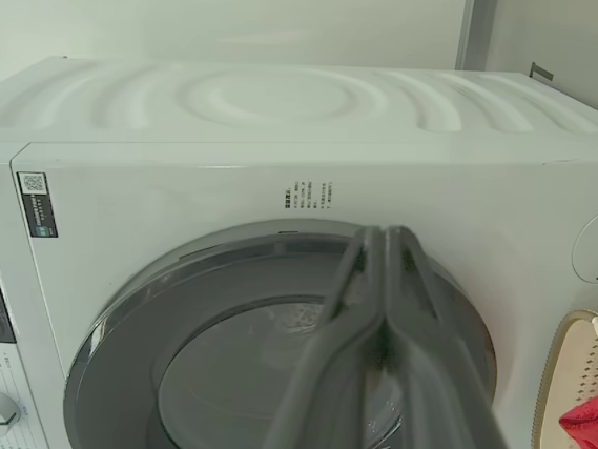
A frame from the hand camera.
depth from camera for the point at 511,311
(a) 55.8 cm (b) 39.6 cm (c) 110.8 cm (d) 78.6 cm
(a) 55.8 cm
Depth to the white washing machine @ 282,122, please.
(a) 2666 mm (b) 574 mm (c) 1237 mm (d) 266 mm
(b) 574 mm
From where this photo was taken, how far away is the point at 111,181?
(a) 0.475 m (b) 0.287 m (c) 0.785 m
(a) 0.475 m
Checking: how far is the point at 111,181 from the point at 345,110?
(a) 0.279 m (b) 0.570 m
(a) 0.279 m
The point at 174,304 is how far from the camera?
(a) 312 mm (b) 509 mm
(b) 509 mm
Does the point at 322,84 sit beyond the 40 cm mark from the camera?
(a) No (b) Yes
(b) Yes
